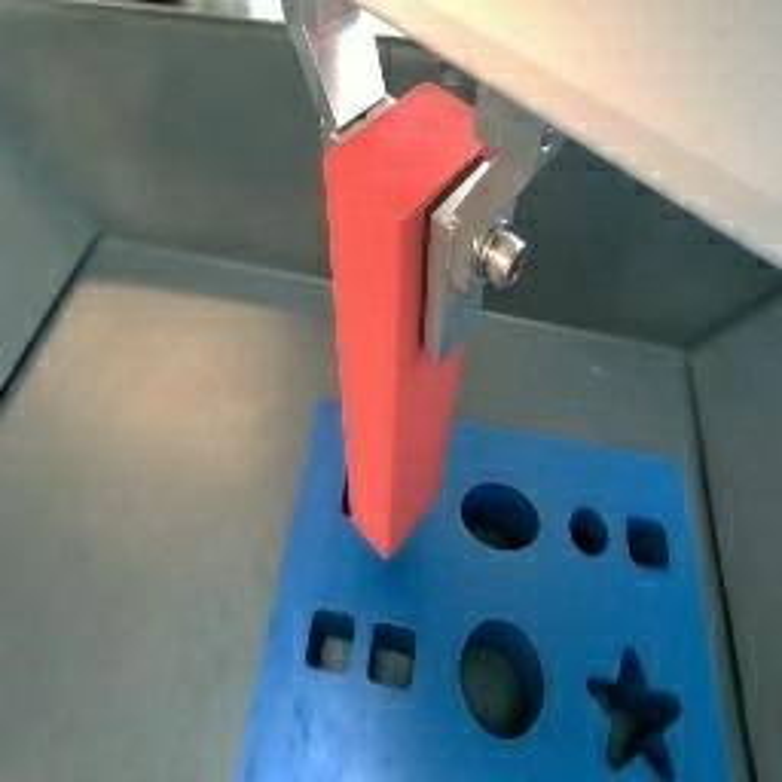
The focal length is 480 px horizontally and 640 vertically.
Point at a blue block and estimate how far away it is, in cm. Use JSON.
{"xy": [591, 581], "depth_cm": 25.9}
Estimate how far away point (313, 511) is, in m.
0.28
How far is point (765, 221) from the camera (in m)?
0.06
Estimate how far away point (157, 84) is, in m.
0.35
